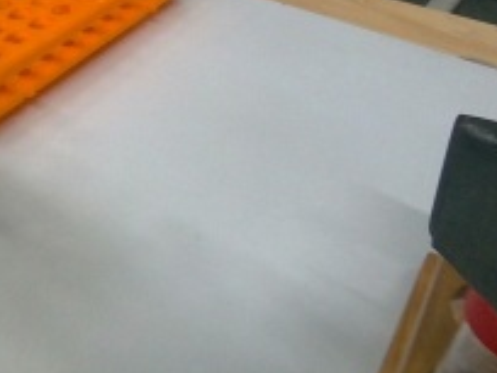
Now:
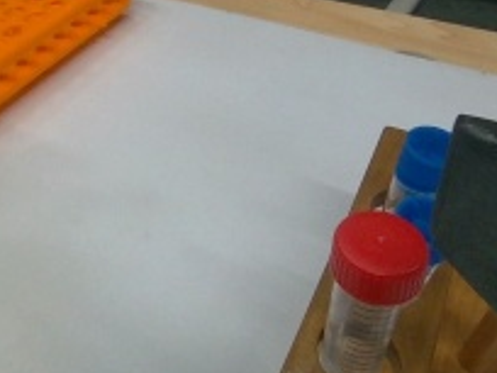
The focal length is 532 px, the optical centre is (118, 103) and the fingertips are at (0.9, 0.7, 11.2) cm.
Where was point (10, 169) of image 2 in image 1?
[53, 155]
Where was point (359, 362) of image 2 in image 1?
out of view
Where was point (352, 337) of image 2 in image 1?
out of view
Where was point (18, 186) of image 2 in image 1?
[62, 174]
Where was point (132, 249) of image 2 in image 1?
[180, 251]
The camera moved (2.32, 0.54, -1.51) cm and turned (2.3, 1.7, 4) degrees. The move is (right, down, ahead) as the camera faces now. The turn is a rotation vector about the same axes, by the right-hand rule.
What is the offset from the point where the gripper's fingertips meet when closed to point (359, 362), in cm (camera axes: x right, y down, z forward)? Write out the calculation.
Match in image 1: out of view, so can't triangulate
Depth by eye: about 14.0 cm
Right of the camera = (x - centre x) * depth / focal length = (359 - 118) * 14.0 / 532 = 6.3 cm
Down from the camera = (y - centre y) * depth / focal length = (362 - 103) * 14.0 / 532 = 6.8 cm
From the fingertips = (right, down, depth) - fingertips = (6.3, 6.8, 14.0) - (0.9, 0.7, 11.2) = (5.4, 6.1, 2.8) cm
Between the fingers? no
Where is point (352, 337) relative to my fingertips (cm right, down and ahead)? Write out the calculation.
Match in image 1: out of view, so can't triangulate
Depth by eye: about 13.7 cm
Right of the camera = (x - centre x) * depth / focal length = (352 - 118) * 13.7 / 532 = 6.0 cm
Down from the camera = (y - centre y) * depth / focal length = (337 - 103) * 13.7 / 532 = 6.0 cm
From the fingertips = (right, down, depth) - fingertips = (6.0, 6.0, 13.7) - (0.9, 0.7, 11.2) = (5.1, 5.3, 2.5) cm
Between the fingers? no
